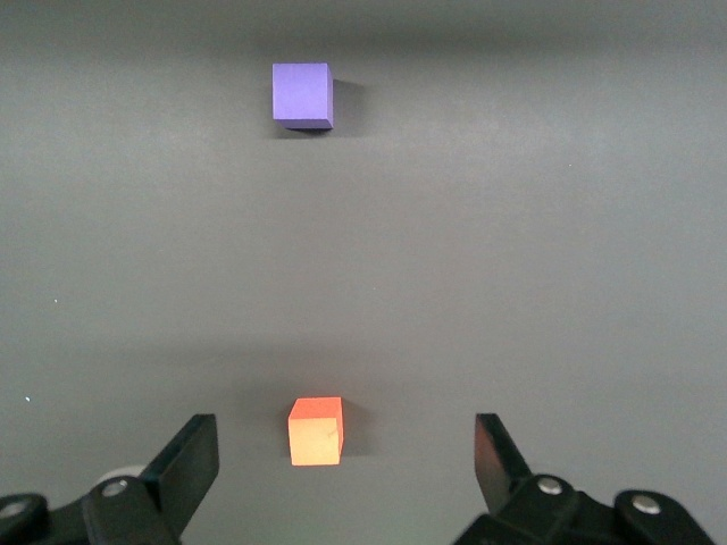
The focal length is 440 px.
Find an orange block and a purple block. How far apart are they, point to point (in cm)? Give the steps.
Orange block: pixel (317, 432), depth ≈ 54.1 cm
Purple block: pixel (302, 94), depth ≈ 48.5 cm
Offset across the image ≈ 39.4 cm
Depth offset = 54.1 - 48.5 = 5.6 cm
Distance = √(offset across the image² + depth offset²) = √(39.4² + 5.6²) = 39.8 cm
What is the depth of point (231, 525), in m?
0.631
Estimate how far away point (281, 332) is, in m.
0.585
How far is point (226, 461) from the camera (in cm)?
61.6
